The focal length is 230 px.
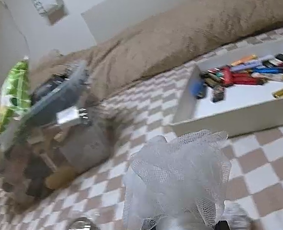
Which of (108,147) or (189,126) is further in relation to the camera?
(108,147)

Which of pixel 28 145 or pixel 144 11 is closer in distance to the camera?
pixel 28 145

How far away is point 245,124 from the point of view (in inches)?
13.11

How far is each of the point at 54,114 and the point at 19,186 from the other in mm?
227

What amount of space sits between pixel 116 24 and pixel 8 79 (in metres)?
0.787

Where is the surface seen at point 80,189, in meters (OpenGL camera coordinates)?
(-0.133, -0.150, -0.469)

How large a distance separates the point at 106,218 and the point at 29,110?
26.4cm

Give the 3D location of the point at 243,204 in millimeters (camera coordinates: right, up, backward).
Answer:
(114, -99, -232)

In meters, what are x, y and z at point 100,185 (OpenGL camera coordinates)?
(-0.082, -0.131, -0.434)

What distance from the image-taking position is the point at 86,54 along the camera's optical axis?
107.6 centimetres

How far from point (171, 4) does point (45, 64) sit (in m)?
0.690

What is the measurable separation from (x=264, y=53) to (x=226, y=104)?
0.747 ft

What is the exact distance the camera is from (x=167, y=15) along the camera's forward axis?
941mm

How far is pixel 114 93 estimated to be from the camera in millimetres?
970

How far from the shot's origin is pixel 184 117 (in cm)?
44.3

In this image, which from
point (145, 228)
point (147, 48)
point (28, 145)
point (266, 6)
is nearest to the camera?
point (145, 228)

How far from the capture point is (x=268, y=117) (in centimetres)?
31.3

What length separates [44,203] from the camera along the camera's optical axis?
1.697ft

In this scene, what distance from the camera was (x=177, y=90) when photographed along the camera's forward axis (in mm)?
648

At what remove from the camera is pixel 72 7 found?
1140mm

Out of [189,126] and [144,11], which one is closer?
[189,126]

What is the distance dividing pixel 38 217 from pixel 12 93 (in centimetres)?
28.1

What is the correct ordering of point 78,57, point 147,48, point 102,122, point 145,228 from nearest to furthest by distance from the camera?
point 145,228 < point 102,122 < point 147,48 < point 78,57
